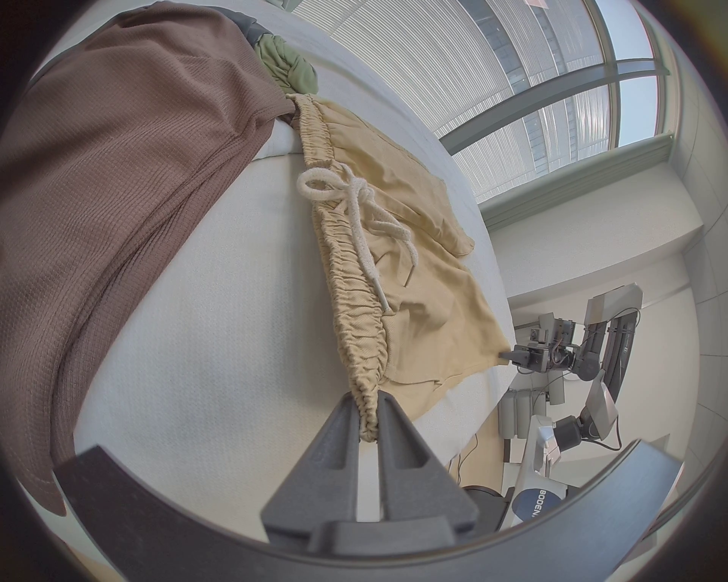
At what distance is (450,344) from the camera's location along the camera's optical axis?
0.256 metres

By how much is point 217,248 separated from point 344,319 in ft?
0.302

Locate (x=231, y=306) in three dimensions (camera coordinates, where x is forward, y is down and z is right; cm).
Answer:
(10.3, 0.9, -7.9)

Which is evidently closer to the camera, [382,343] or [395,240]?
[382,343]

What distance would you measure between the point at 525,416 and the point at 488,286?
7.152 ft

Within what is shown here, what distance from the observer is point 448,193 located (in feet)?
1.850

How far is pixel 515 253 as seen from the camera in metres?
1.631

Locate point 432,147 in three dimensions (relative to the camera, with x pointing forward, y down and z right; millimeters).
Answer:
(711, -634, 303)

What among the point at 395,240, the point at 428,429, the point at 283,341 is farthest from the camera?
the point at 428,429

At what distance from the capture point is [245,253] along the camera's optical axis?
0.116m

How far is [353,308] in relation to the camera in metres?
0.104

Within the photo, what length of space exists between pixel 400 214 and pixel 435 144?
38.13 inches

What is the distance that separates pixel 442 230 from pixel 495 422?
98.19 inches

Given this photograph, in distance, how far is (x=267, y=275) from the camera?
125 mm

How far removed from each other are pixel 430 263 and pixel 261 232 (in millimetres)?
215

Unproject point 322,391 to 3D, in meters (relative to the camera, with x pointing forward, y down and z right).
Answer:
(0.129, 0.072, -0.030)

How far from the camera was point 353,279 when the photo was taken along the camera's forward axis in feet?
0.360

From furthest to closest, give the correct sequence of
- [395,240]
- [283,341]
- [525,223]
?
1. [525,223]
2. [395,240]
3. [283,341]

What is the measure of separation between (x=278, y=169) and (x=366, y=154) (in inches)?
3.47

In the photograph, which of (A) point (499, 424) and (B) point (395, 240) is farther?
(A) point (499, 424)

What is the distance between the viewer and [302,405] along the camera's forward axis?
0.382 feet

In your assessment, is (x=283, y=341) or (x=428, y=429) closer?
(x=283, y=341)

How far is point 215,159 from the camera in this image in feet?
0.305
